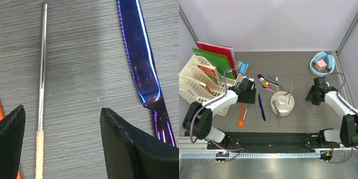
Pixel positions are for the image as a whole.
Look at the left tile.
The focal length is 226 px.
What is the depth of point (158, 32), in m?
0.172
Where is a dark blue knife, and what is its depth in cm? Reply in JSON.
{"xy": [138, 54], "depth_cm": 17.4}
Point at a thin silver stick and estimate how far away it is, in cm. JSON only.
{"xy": [41, 94], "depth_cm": 18.4}
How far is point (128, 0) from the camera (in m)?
0.159
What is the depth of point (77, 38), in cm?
16.9
